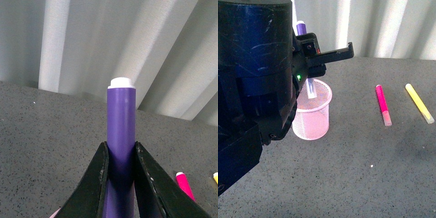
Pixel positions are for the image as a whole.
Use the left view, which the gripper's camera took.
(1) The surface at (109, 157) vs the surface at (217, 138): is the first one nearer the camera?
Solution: yes
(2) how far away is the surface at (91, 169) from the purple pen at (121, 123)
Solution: approx. 0.027 m
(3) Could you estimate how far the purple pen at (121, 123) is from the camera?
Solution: approx. 0.089 m
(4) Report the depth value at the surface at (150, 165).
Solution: approx. 0.078 m
